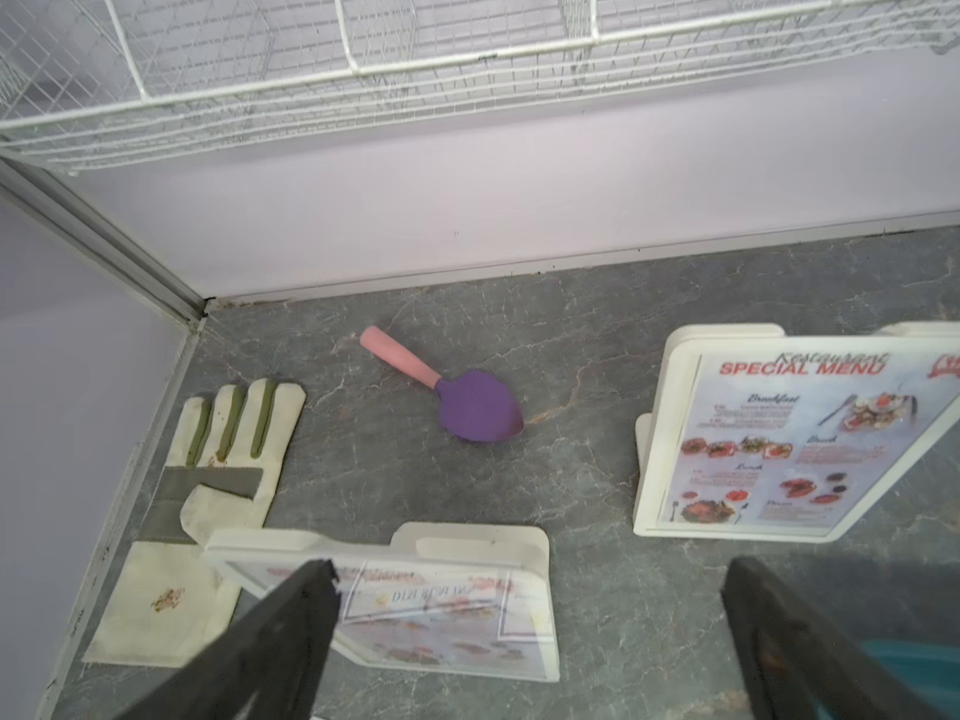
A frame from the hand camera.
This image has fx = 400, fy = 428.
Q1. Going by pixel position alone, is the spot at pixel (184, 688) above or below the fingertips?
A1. below

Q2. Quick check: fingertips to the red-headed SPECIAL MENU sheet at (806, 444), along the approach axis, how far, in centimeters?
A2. 14.1

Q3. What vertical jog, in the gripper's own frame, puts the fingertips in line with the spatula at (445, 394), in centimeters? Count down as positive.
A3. 15.1

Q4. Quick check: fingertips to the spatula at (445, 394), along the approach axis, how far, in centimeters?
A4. 31.9

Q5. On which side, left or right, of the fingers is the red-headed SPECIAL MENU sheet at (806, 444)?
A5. right

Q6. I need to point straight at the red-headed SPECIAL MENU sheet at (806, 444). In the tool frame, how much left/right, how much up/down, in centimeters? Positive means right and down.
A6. (18.1, 7.4)

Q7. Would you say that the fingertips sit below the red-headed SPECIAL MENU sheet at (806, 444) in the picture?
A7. yes

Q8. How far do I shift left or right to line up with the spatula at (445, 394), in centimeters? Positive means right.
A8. -8.2

